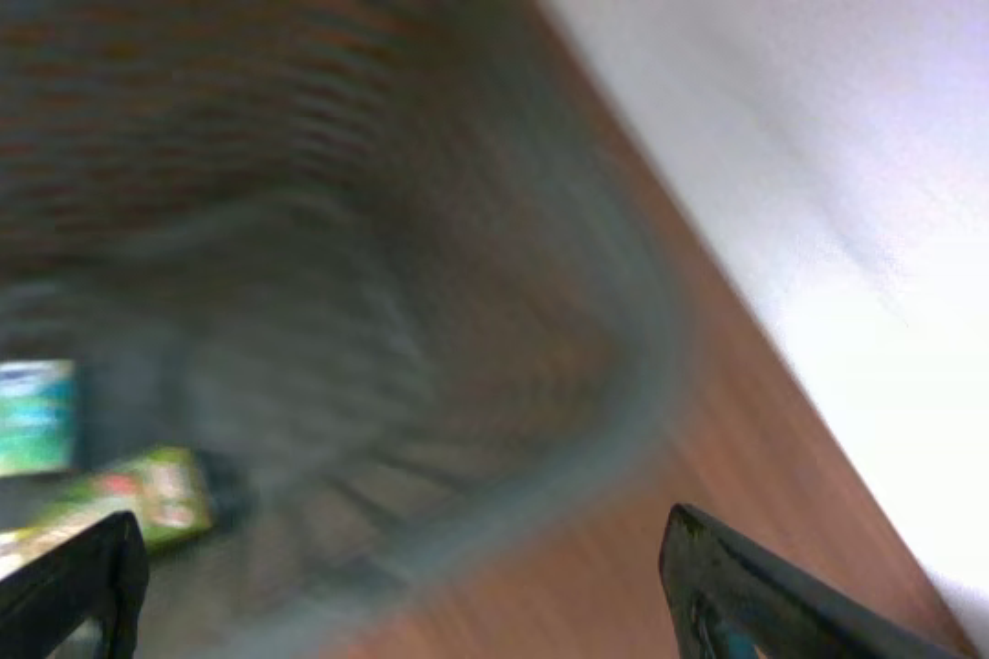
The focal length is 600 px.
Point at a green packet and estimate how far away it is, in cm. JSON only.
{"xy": [17, 429], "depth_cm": 40.6}
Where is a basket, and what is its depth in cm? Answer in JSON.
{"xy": [266, 202], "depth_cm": 48.8}
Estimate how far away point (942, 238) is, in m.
0.410
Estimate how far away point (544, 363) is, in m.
0.526
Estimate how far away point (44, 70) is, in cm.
32.7
